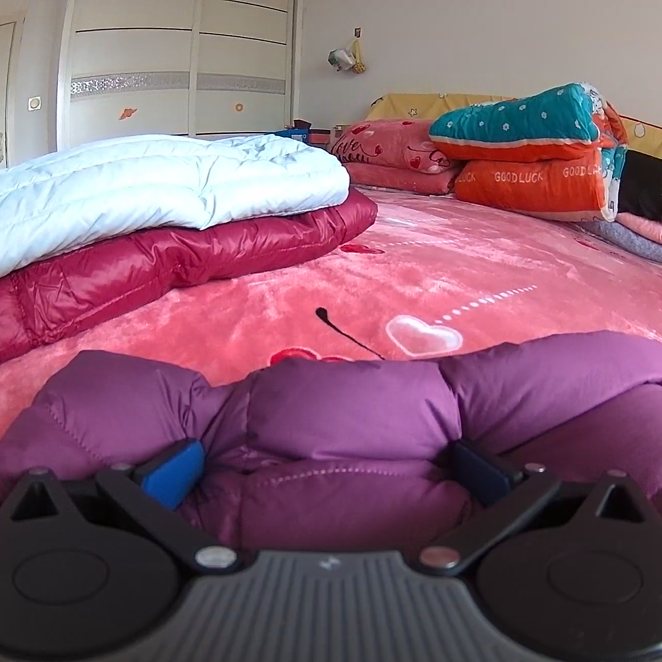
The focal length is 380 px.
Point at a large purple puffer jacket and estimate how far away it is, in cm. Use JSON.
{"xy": [321, 456], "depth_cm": 12.3}
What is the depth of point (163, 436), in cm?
12.2
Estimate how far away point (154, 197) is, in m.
0.248
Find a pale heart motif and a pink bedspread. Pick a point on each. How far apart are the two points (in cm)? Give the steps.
Pale heart motif: pixel (414, 336), depth: about 27.9 cm
Pink bedspread: pixel (445, 274), depth: about 40.5 cm
Offset in the image plane: about 10.3 cm
Depth offset = 40.5 - 27.9 = 12.6 cm
Straight-line distance = sqrt(offset in the image plane^2 + depth offset^2) = sqrt(10.3^2 + 12.6^2) = 16.3 cm
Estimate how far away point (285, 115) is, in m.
2.248
